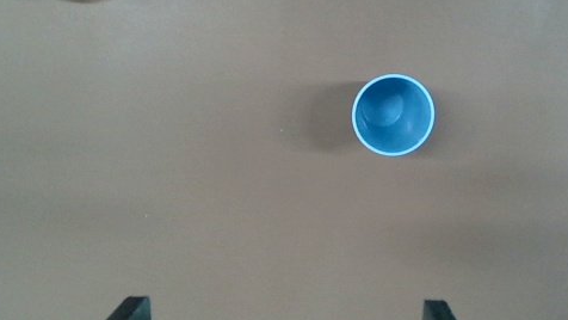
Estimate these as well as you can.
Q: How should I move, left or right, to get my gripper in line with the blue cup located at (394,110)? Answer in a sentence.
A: Relative to my fingers, the blue cup located at (394,110) is on my right.
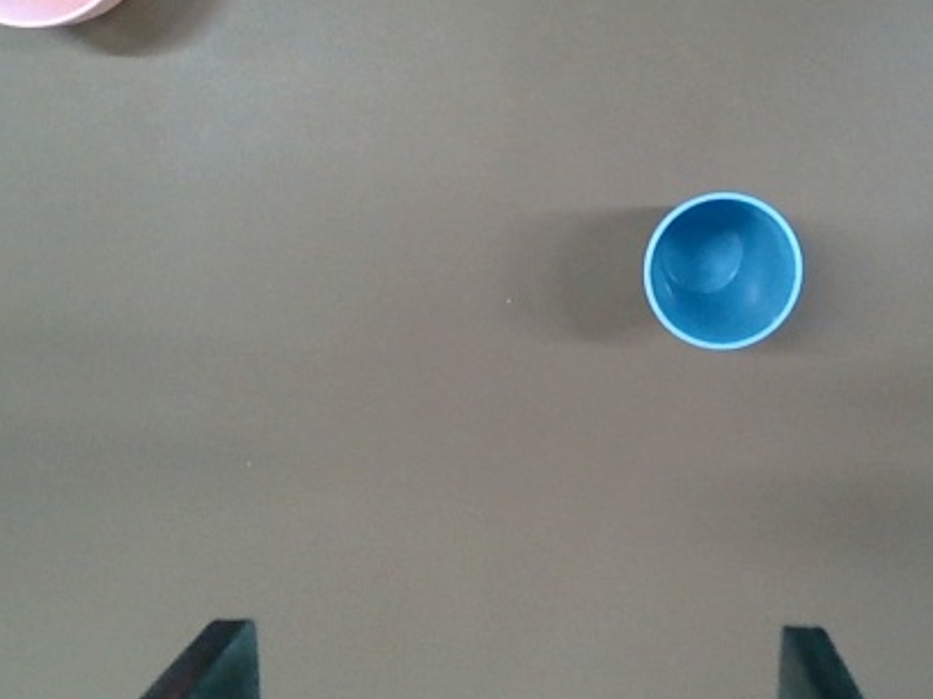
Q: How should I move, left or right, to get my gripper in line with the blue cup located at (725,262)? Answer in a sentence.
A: Relative to my fingers, the blue cup located at (725,262) is on my right.
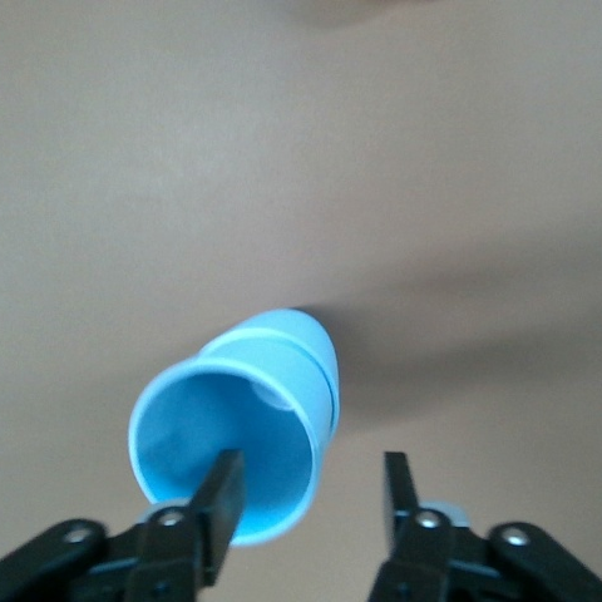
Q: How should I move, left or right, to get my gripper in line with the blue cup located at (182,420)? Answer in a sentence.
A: Relative to my fingers, the blue cup located at (182,420) is on my left.
